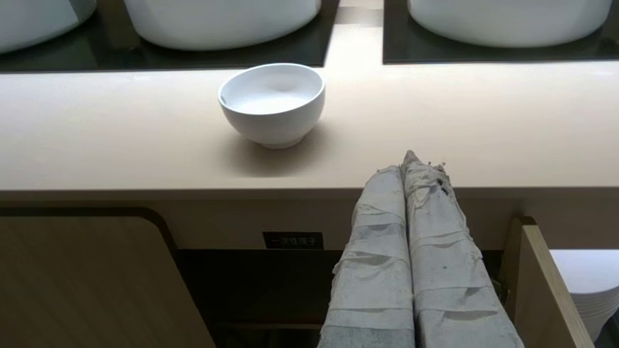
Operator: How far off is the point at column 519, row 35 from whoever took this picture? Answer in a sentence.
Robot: The camera is 62.5 cm from the point at column 519, row 35.
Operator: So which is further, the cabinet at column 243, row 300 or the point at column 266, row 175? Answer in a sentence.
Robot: My answer is the cabinet at column 243, row 300.
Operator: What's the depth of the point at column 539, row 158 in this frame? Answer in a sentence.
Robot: That's 45.9 cm.
